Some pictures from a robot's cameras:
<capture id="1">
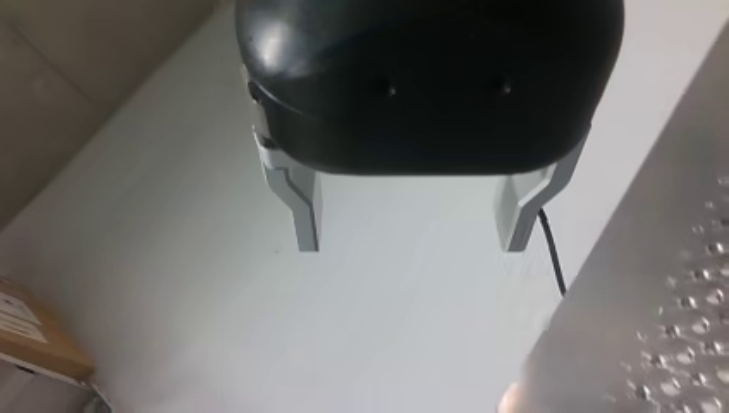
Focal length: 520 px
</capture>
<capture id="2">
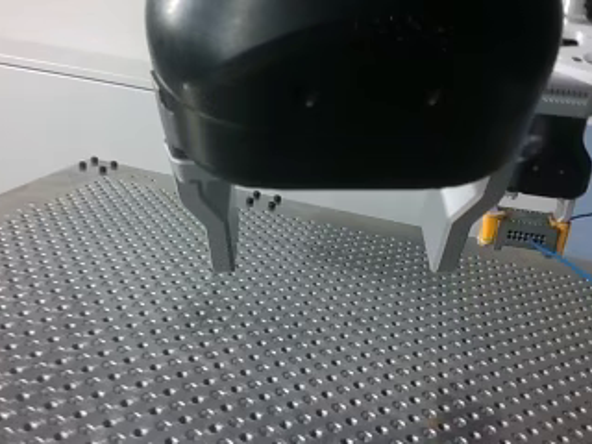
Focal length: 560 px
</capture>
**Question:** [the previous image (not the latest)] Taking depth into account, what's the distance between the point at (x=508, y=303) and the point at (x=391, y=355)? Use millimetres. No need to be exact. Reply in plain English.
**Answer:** My estimate is 265 millimetres.

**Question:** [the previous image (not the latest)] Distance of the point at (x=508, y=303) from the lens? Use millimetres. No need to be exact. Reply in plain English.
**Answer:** Maybe 1062 millimetres.

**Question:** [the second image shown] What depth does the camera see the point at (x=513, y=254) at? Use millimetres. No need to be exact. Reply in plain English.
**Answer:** 686 millimetres from the camera.

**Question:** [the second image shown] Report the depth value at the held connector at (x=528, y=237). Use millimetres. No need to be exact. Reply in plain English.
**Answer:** Maybe 447 millimetres.

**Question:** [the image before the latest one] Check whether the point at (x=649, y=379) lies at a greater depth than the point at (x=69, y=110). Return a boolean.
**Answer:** False

